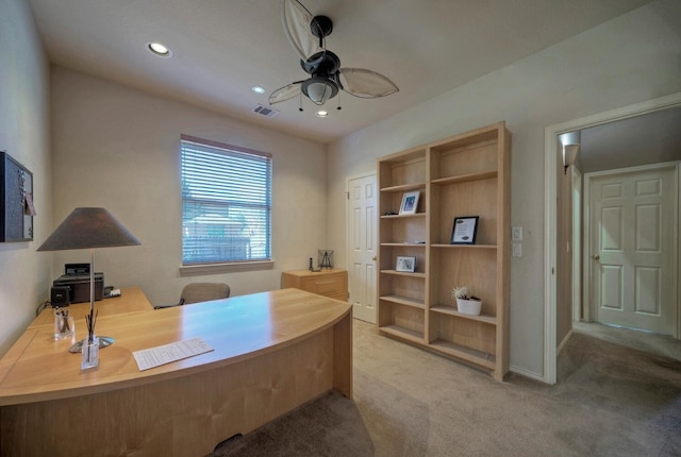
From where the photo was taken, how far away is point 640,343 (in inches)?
123

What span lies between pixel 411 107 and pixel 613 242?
3.43 meters

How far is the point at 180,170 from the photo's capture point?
10.9 feet

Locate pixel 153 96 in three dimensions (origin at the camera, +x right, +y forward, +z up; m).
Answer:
(-2.16, 3.12, 1.53)

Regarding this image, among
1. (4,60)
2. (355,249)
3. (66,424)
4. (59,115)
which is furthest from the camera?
(355,249)

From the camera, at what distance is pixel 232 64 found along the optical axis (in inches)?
99.7

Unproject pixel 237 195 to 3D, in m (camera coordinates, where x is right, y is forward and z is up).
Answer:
(-1.45, 3.81, 0.47)

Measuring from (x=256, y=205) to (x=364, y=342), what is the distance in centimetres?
242

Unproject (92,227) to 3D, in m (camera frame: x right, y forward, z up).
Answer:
(-1.06, 1.15, 0.00)

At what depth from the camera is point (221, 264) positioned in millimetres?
3613

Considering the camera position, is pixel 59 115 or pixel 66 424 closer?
pixel 66 424

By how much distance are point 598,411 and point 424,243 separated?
6.01 feet

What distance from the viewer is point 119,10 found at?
1.93 m

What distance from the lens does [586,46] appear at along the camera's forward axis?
216cm

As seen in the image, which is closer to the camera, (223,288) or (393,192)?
(223,288)

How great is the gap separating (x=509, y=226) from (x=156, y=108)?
13.1 feet

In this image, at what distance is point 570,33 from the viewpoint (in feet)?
7.12

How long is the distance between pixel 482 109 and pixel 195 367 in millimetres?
3192

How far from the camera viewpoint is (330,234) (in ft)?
15.5

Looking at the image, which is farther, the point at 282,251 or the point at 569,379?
the point at 282,251

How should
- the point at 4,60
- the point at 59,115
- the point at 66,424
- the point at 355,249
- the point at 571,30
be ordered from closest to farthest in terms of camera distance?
the point at 66,424 < the point at 4,60 < the point at 571,30 < the point at 59,115 < the point at 355,249

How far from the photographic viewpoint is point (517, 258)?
252cm

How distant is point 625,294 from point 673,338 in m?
0.62
